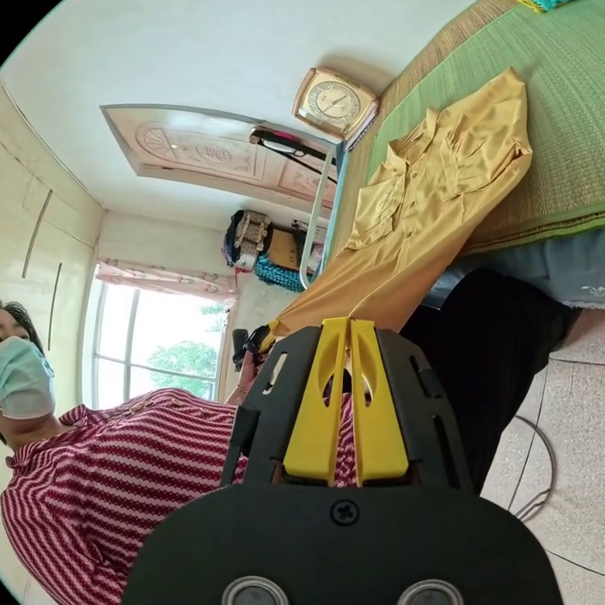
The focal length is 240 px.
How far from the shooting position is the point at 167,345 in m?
2.956

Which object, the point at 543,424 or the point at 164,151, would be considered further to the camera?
the point at 164,151

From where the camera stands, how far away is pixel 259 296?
3056 millimetres

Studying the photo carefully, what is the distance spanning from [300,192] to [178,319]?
217.2cm

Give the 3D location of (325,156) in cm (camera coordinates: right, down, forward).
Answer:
(10.8, -90.1, 135.0)

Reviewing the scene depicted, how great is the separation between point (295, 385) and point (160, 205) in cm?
318.1

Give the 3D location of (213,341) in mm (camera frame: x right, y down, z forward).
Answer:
(-1178, 488, 3063)

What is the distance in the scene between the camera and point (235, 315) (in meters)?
2.968

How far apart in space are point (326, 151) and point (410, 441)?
5.305ft

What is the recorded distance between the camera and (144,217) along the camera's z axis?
2.758 metres

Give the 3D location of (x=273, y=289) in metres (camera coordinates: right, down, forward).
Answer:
(-0.371, -0.171, 3.101)

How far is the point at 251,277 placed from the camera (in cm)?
303.8

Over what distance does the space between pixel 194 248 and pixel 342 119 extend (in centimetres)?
240.6

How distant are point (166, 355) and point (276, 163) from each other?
265.9cm

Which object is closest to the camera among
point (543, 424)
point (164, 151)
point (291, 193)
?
point (543, 424)

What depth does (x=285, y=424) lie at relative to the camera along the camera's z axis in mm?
67

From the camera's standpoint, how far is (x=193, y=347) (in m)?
3.018

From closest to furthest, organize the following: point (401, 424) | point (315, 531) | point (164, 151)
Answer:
point (315, 531) < point (401, 424) < point (164, 151)

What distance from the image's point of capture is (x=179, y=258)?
2845 mm

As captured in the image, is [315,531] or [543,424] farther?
[543,424]

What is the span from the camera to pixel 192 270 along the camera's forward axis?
2860mm

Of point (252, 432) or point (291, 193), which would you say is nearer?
point (252, 432)

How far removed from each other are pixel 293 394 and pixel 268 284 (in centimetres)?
302.7
